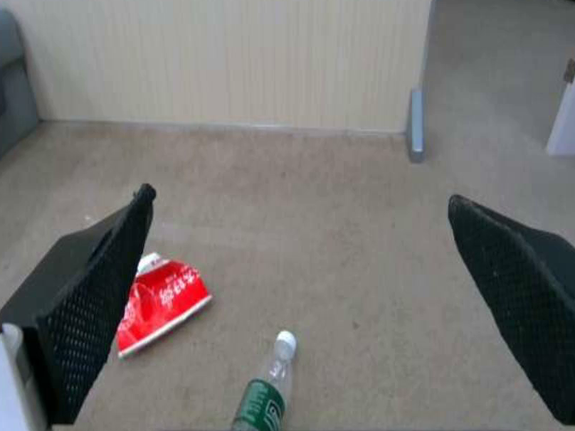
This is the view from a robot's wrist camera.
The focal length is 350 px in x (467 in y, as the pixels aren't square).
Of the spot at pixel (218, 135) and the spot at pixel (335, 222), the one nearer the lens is the spot at pixel (335, 222).
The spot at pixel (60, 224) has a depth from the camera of 31 inches.
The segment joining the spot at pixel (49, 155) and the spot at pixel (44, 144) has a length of 3 inches.
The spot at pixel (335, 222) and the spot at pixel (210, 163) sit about 15 inches from each other.
